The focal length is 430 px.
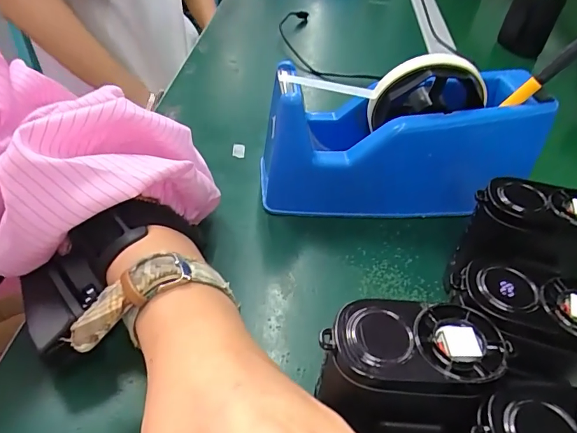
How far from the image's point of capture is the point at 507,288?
0.189m

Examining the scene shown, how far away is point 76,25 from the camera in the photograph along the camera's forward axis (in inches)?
20.98

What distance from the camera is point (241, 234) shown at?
1.058 feet

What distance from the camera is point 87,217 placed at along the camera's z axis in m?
0.212

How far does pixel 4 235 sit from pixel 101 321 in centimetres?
7.2

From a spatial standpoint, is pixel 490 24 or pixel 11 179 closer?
pixel 11 179

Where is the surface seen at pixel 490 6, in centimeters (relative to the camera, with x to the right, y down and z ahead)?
(41.2, -43.1, 88.1)

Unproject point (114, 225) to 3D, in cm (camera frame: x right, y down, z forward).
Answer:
(-8.9, 0.4, 21.9)

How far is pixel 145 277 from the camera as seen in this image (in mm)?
192

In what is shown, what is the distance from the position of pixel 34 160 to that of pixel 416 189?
0.249 meters

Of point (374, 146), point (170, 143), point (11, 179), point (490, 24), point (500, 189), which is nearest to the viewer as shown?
point (11, 179)

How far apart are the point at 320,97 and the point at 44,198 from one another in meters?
0.200

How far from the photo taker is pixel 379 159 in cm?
30.6

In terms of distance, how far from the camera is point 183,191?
268 mm

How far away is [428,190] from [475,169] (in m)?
0.037

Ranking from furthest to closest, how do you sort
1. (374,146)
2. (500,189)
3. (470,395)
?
(374,146)
(500,189)
(470,395)

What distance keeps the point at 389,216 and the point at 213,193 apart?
0.462 feet

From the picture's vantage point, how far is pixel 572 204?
234 mm

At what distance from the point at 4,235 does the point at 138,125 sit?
0.088 metres

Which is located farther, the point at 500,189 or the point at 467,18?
the point at 467,18

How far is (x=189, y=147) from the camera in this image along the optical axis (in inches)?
10.99

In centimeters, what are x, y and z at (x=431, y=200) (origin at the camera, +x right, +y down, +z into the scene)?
(11.1, -1.3, 33.3)

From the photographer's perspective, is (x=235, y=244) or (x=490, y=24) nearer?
(x=235, y=244)
